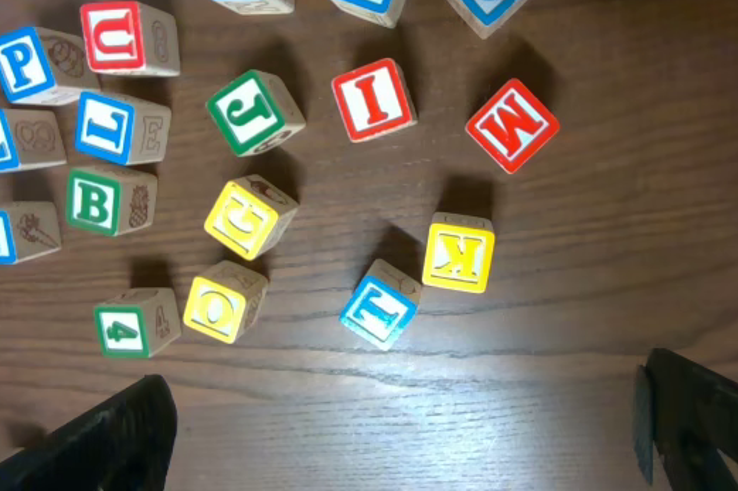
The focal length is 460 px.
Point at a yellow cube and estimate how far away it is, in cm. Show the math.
Location: (254, 210)
Opposite edges: (228, 247), (271, 186)
Span in pixels = √((271 - 228)² + (247 - 186)²) = 75 px
True span ≈ 3.8 cm
Distance from the camera = focal length × true span / span in pixels = 460 × 3.8 / 75 = 23.3 cm
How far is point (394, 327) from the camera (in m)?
0.226
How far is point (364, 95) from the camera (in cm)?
20.3
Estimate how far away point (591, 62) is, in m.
0.215
